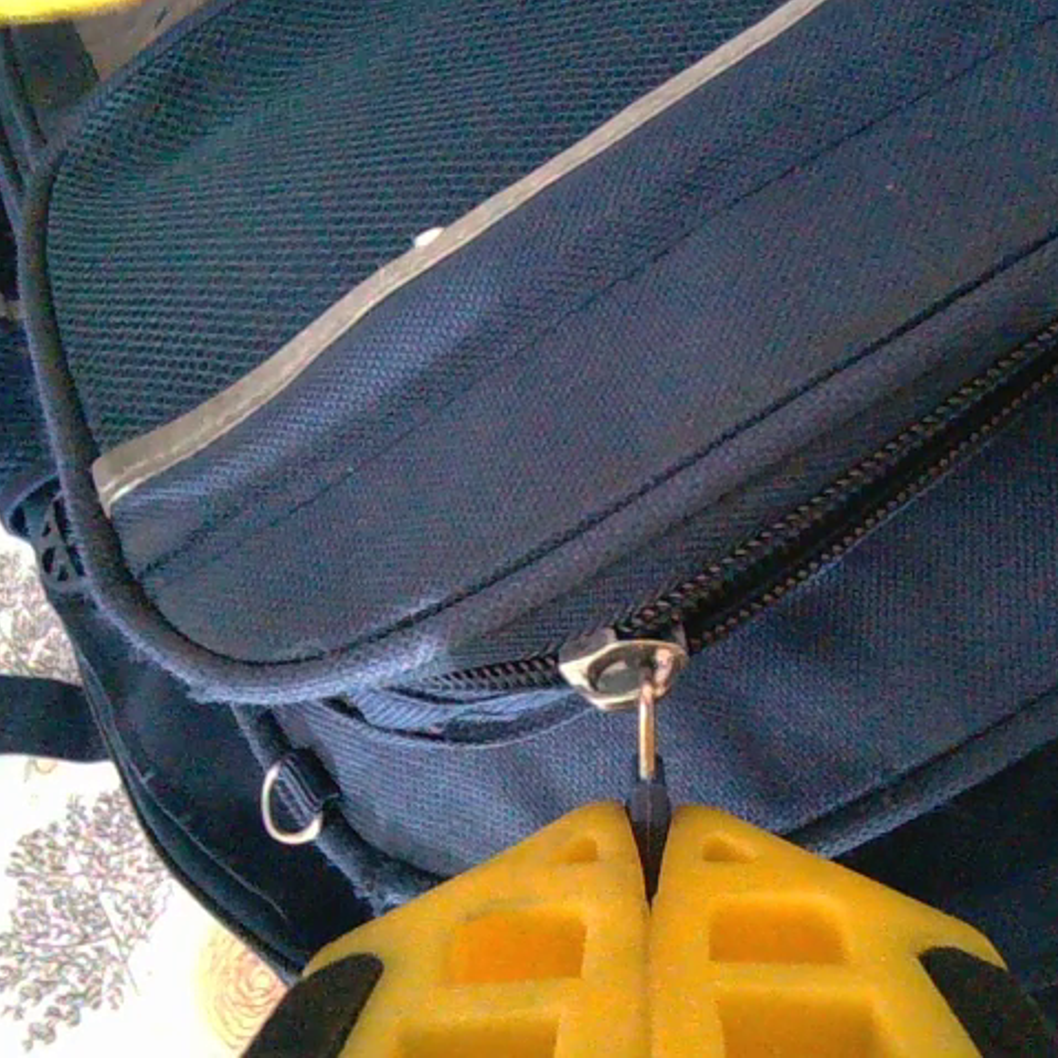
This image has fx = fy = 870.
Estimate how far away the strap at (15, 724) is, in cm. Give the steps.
Real size ~ 2.3 cm
Edges: (14, 676), (16, 751)
Size in the image = sqrt((16 - 14)**2 + (751 - 676)**2) = 75 px
Distance = focal length * real size / size in the image = 870 * 2.3 / 75 = 26.7 cm
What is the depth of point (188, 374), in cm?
12.0
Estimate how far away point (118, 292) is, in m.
0.132
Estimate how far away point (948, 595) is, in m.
0.108
